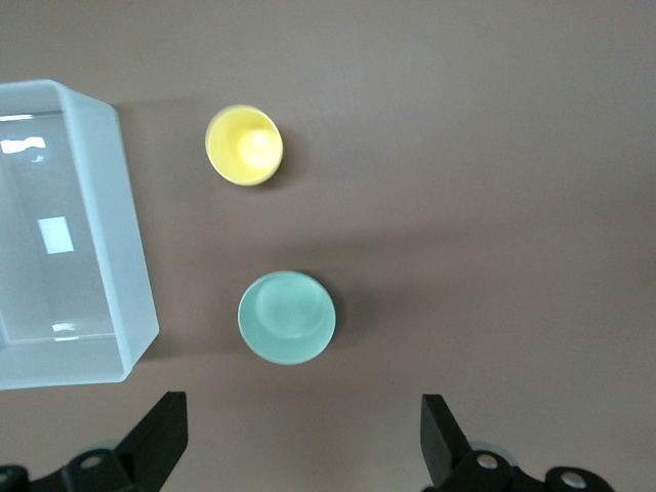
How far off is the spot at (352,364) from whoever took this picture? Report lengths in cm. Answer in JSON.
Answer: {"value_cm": 54.7}
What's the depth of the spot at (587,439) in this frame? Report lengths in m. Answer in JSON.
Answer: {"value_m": 0.569}
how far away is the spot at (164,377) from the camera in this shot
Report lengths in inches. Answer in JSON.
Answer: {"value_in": 22.1}
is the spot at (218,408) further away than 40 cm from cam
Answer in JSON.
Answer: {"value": true}
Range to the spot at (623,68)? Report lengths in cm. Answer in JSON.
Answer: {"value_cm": 43.9}
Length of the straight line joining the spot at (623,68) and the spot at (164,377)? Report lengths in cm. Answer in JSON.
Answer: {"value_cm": 69.2}
